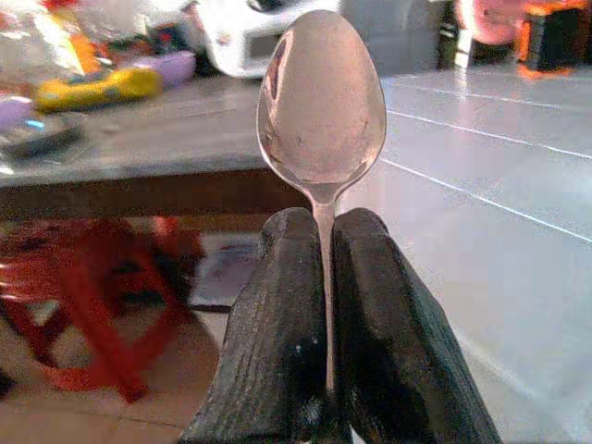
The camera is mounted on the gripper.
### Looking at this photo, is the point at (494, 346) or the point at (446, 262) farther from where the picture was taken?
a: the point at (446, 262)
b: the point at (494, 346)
a

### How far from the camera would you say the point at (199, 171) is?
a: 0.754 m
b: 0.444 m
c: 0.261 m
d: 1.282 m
b

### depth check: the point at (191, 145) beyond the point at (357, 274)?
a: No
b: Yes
b

